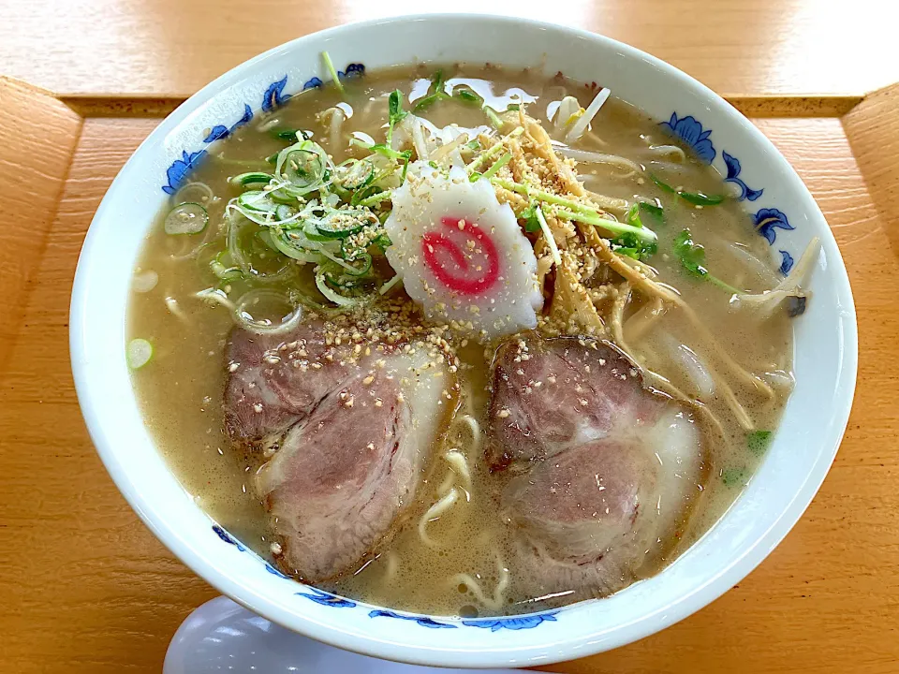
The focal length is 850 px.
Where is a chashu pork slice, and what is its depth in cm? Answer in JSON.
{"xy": [588, 464], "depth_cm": 22.8}
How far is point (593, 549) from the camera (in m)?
0.220
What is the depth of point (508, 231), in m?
0.234
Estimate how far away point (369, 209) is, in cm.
25.2
